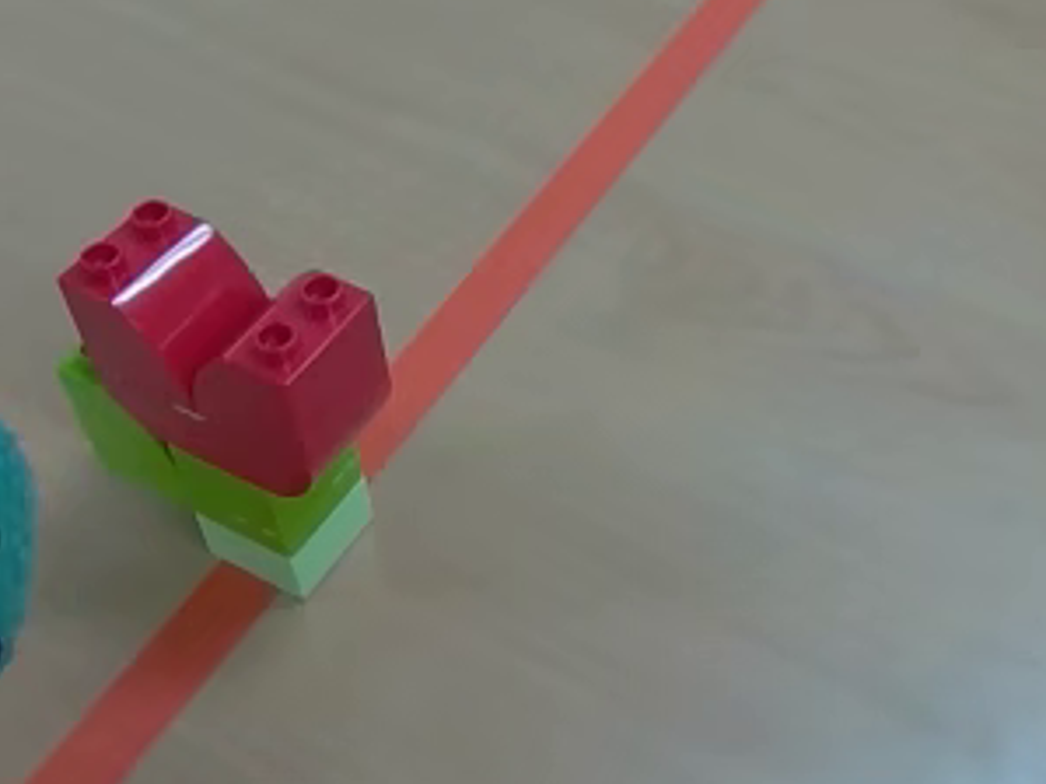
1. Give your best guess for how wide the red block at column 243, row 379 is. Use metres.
Approx. 0.043 m
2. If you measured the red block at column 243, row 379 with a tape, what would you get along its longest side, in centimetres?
Approx. 7.3 cm
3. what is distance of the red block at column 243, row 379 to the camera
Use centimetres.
Approx. 29.1 cm
